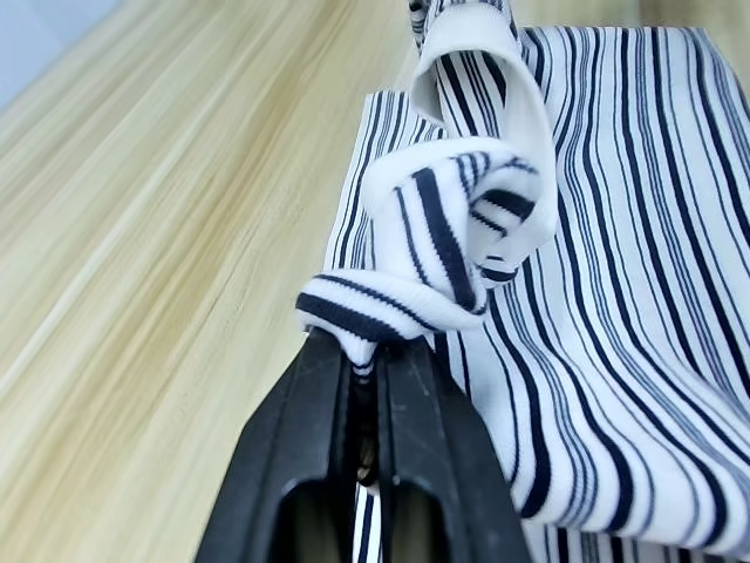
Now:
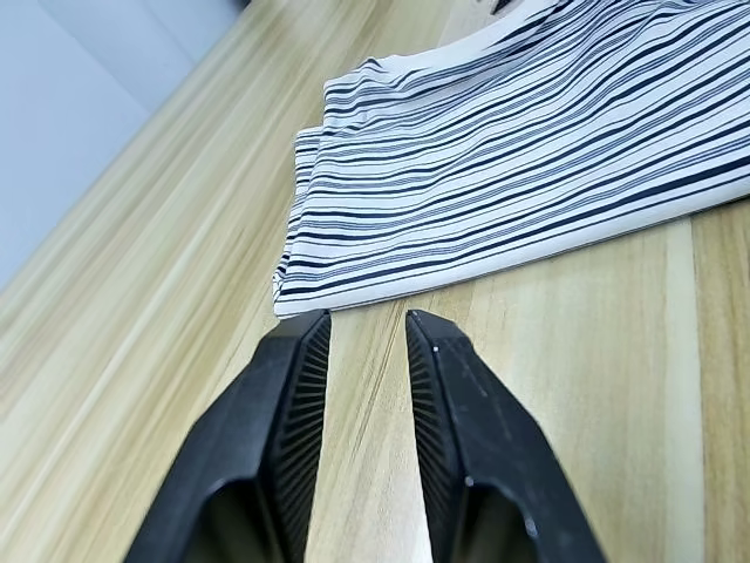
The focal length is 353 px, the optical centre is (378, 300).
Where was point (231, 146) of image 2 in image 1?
[192, 78]
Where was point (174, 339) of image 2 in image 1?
[140, 279]
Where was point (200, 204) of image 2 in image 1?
[158, 138]
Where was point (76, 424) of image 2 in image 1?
[20, 367]
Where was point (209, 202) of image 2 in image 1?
[169, 136]
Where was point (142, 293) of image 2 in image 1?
[90, 230]
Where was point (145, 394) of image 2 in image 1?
[110, 335]
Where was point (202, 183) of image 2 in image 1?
[157, 115]
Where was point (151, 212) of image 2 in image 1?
[91, 142]
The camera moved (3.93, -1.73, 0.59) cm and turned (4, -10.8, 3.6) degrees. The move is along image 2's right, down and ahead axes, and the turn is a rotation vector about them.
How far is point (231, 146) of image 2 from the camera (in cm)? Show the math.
In image 1: (192, 78)
Lens distortion: small
Without the rotation = (192, 78) rotated by (-4, 10.8, -3.6) degrees = (264, 135)
Disparity in x = 264 − 231 = 33 px
Pixels from centre = 264 − 378 = -114 px
Depth = (focal length × move right − pixels from centre × move ahead) ÷ disparity = (353 × 3.93 − (-114) × 0.59) ÷ 33 = (1387.29 − (-67.26)) ÷ 33 = 1454.55 ÷ 33 = 44.1 cm
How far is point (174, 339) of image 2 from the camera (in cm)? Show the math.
In image 1: (140, 279)
Lens distortion: small
Without the rotation = (140, 279) rotated by (-4, 10.8, -3.6) degrees = (227, 316)
Disparity in x = 227 − 174 = 53 px
Pixels from centre = 227 − 378 = -151 px
Depth = (focal length × move right − pixels from centre × move ahead) ÷ disparity = (353 × 3.93 − (-151) × 0.59) ÷ 53 = (1387.29 − (-89.09)) ÷ 53 = 1476.38 ÷ 53 = 27.9 cm
